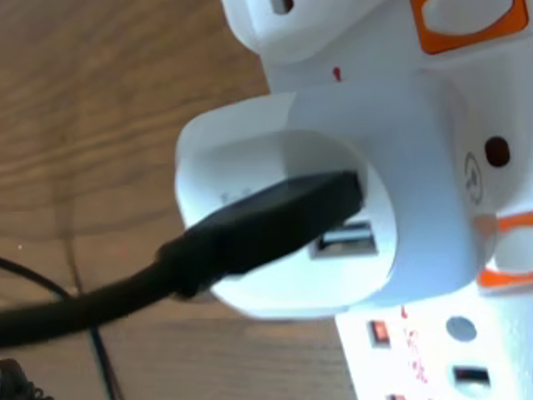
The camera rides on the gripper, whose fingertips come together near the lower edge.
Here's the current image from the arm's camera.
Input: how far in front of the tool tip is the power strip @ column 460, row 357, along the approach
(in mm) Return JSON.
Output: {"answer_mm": 30}
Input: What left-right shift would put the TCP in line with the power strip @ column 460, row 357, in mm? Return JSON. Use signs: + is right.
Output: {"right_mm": 43}
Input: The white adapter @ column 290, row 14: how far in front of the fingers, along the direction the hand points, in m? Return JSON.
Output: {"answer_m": 0.061}
